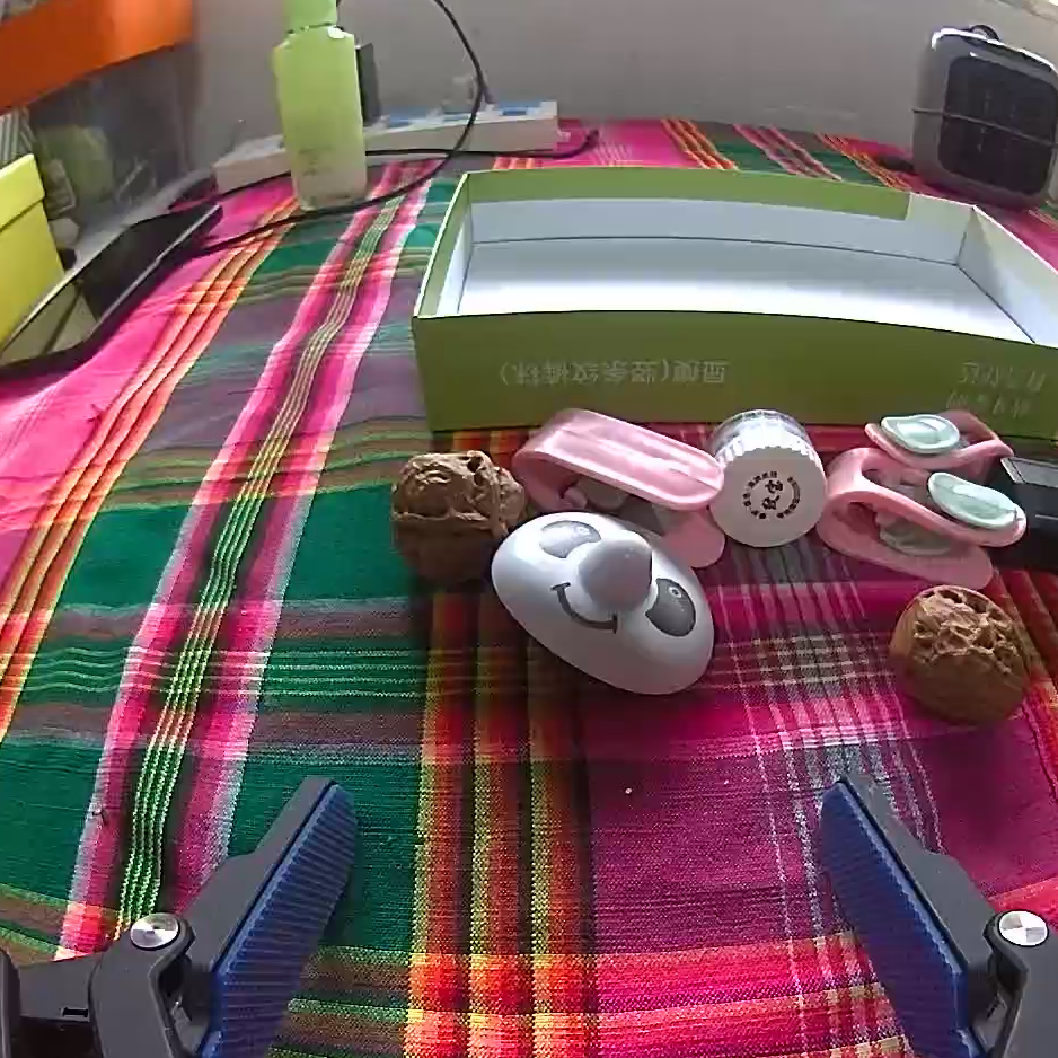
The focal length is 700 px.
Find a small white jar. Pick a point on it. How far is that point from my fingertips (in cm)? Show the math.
Where the fingertips would meet: pixel (587, 783), depth ≈ 13.1 cm
Small white jar: pixel (768, 481), depth ≈ 14.4 cm
Forward = object depth - fingertip depth = 14.4 - 13.1 = 1.3 cm
Right of the fingertips ≈ 3.9 cm
Down from the fingertips ≈ -6.1 cm
Straight-line distance = √(forward² + right² + down²) = √(1.3² + 3.9² + (-6.1)²) = 7.4 cm
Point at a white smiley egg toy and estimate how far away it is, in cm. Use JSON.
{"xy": [604, 604], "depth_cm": 12.2}
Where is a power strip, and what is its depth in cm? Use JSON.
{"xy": [408, 135], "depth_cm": 38.6}
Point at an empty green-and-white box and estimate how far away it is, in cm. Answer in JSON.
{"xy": [768, 364], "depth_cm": 17.2}
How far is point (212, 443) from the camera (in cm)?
19.0
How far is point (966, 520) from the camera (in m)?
0.138
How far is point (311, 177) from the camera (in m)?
0.322
